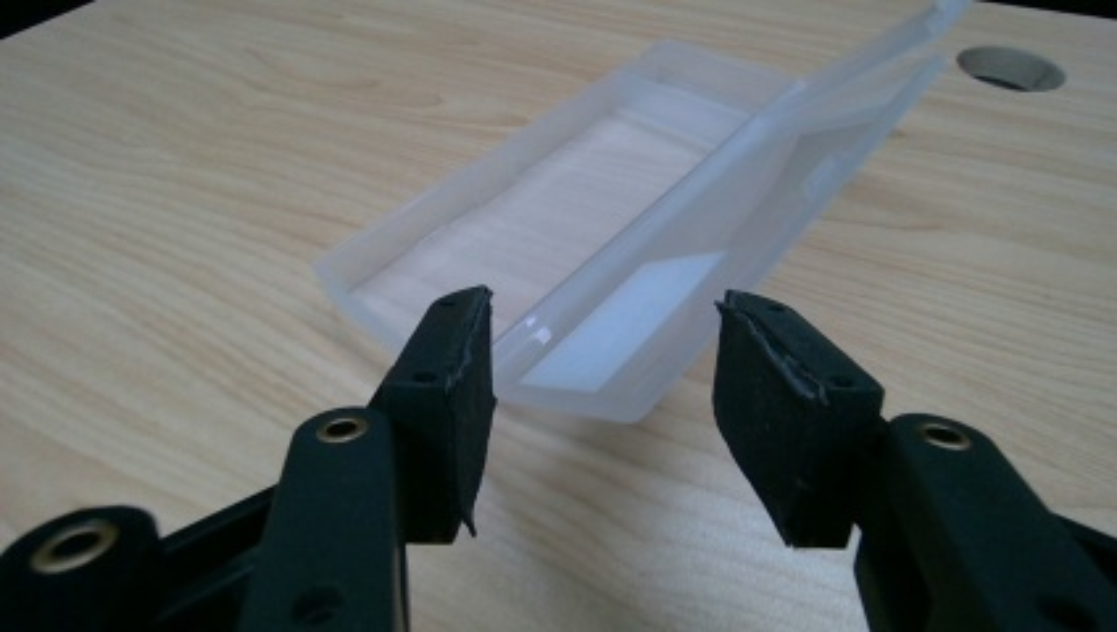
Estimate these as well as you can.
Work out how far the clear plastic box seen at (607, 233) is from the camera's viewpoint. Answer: 22.3 centimetres.
